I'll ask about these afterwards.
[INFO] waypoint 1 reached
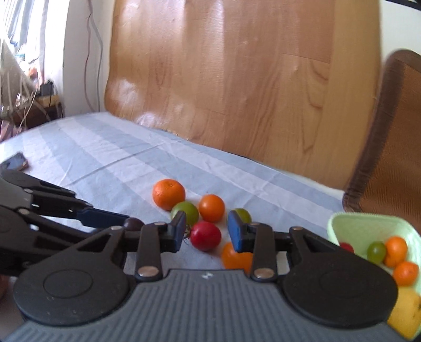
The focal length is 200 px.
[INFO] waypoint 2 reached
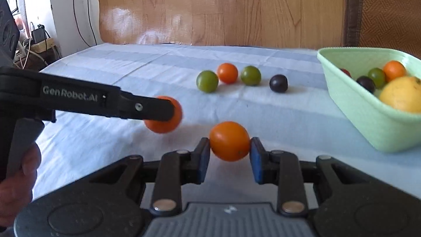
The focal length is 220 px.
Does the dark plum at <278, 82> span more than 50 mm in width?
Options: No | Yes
No
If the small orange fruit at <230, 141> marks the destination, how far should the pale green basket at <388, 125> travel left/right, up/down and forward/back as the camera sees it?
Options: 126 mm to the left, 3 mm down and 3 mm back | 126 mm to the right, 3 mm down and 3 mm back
126 mm to the left, 3 mm down and 3 mm back
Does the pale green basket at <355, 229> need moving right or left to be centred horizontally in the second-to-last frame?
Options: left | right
left
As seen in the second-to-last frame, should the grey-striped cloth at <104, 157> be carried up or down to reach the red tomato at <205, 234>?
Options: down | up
down
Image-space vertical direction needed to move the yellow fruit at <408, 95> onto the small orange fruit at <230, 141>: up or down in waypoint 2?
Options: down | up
down
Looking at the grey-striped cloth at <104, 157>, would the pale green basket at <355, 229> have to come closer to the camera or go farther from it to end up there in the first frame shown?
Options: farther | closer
farther
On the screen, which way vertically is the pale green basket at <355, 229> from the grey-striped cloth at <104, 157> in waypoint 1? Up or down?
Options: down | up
down
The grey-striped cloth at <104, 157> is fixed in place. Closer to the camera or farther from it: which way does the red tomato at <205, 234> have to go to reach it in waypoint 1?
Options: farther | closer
farther
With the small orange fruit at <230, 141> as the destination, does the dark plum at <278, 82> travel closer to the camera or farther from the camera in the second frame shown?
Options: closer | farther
closer
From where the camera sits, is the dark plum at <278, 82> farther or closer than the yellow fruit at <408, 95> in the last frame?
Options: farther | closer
farther
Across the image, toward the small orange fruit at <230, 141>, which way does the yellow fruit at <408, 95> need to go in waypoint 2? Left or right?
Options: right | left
left
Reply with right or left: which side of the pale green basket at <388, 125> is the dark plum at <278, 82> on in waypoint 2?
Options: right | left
left
